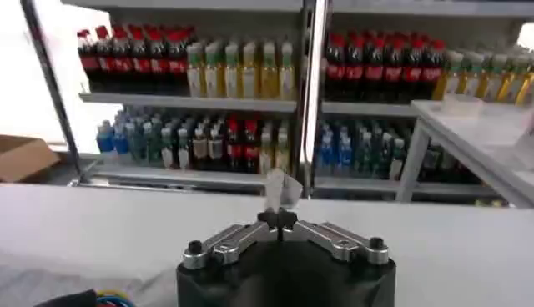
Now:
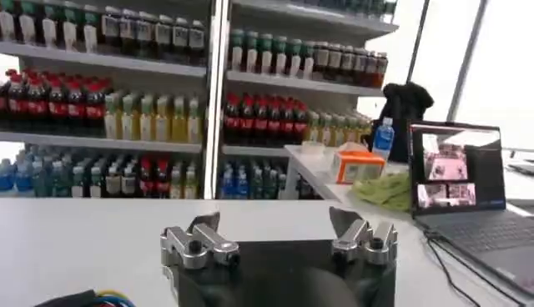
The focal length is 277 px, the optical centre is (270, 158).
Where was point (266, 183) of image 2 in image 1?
[376, 151]
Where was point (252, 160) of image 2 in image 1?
[358, 120]
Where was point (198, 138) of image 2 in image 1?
[292, 93]
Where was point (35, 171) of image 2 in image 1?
[129, 133]
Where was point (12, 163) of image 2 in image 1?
[111, 124]
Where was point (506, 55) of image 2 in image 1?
out of view
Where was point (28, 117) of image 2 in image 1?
[117, 76]
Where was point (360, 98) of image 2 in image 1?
[525, 26]
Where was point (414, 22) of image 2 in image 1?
out of view
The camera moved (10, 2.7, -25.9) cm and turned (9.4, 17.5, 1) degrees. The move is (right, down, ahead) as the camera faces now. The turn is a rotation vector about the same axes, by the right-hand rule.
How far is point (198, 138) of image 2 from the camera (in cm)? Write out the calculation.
In image 1: (292, 93)
Lens distortion: small
With the camera's turn undone = (292, 93) rotated by (-9.4, -17.5, -1) degrees = (206, 139)
Disparity in x = 206 - 198 = 8 px, too small to triangulate
Depth: about 133.5 cm
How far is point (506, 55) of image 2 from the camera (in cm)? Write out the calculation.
In image 1: out of view, so can't triangulate
Depth: about 225.5 cm
